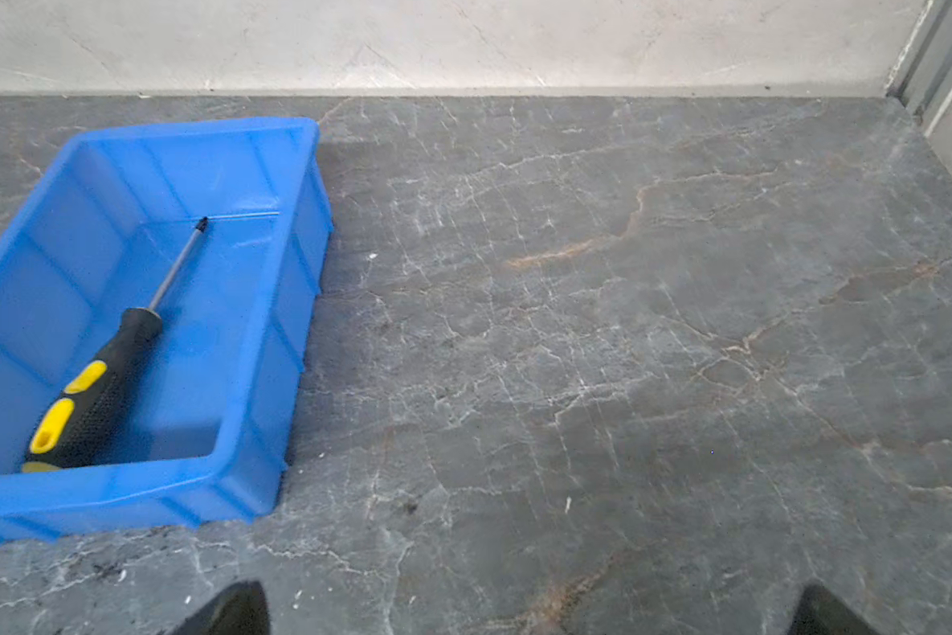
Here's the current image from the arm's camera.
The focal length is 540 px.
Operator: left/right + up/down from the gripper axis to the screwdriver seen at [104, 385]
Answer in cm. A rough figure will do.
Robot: Shift 19 cm to the left and 5 cm down.
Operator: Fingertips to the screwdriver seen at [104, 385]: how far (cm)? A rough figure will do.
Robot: Distance is 24 cm.
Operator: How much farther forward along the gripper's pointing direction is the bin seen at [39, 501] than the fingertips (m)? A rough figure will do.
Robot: Estimated 0.07 m.
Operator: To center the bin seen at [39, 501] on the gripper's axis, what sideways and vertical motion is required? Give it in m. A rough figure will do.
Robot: The in-plane displacement from the gripper axis to the bin seen at [39, 501] amounts to 0.16 m to the left and 0.05 m down.
